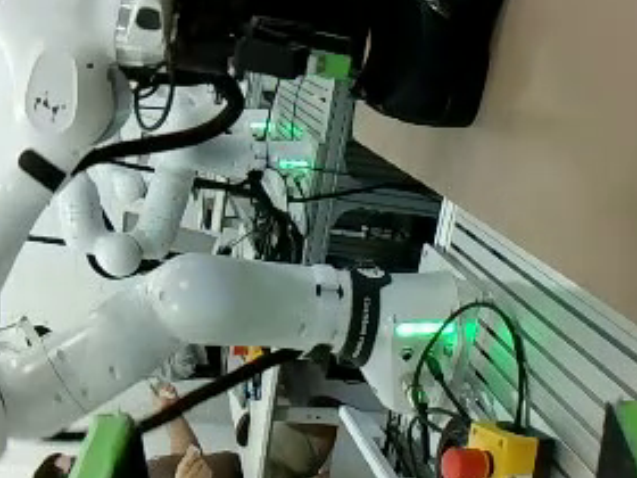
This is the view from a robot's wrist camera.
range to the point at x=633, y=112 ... 0.485 meters
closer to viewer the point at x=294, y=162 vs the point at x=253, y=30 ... The point at x=253, y=30
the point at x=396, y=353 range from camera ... 1.022 meters
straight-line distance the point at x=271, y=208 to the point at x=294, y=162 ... 0.181 meters
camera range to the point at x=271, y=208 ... 2.324 meters
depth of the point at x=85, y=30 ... 0.732 meters
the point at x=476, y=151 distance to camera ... 0.732 meters
